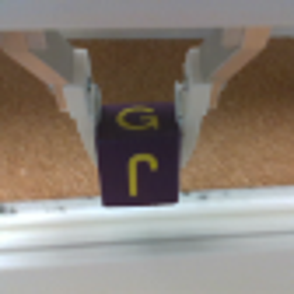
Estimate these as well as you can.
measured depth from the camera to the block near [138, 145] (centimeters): 15.4
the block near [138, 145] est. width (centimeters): 3.3
